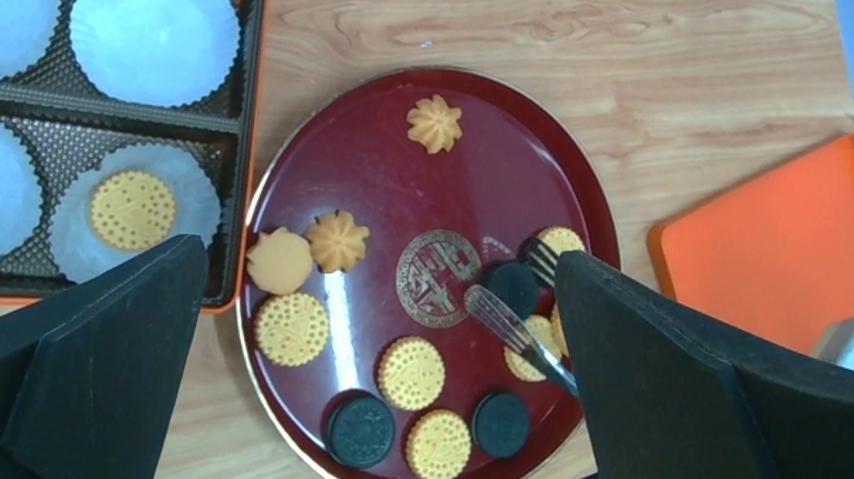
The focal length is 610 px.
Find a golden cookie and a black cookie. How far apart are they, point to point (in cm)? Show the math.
Golden cookie: at (132, 203), depth ≈ 35.5 cm
Black cookie: at (358, 434), depth ≈ 39.6 cm
Gap across the image ≈ 19.9 cm
Depth gap = 39.6 - 35.5 = 4.1 cm
Distance = √(gap across the image² + depth gap²) = √(19.9² + 4.1²) = 20.3 cm
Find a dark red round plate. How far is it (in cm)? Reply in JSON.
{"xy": [450, 207], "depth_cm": 45.3}
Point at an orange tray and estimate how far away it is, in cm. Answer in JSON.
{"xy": [780, 257], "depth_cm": 59.3}
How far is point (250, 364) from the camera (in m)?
0.36
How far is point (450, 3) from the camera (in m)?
0.47
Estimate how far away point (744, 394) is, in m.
0.07
